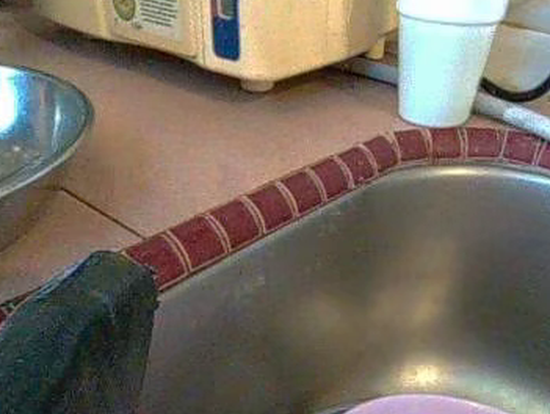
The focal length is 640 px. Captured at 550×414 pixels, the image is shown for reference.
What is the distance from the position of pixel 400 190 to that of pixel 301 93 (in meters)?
0.090

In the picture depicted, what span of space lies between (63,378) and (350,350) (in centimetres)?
24.9

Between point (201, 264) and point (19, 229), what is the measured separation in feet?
0.199

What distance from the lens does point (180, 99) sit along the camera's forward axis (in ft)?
1.115

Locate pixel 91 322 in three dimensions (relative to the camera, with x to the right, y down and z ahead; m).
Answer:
(-0.021, 0.013, 0.074)

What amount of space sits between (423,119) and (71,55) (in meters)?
0.220

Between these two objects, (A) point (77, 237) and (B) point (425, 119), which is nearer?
(A) point (77, 237)

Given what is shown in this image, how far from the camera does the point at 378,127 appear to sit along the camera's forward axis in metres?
0.314

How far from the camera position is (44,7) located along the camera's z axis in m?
0.407

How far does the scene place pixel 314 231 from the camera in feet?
0.878

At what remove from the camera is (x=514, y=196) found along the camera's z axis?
0.951 ft

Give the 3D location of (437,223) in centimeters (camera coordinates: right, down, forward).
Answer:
(7.8, 0.8, 29.8)

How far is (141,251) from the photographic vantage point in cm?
21.7

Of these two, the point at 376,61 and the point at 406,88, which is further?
the point at 376,61

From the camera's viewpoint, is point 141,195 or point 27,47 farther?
point 27,47

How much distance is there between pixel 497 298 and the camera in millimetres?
305

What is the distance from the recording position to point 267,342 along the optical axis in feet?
0.863

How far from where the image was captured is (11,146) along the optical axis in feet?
0.831

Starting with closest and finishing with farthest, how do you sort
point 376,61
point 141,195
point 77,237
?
point 77,237 < point 141,195 < point 376,61

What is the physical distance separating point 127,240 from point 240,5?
0.131 metres

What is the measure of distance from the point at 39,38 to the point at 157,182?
21.6 cm

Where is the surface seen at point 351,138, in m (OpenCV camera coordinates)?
(0.037, -0.033, 0.304)

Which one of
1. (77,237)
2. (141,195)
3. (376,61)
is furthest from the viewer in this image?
(376,61)
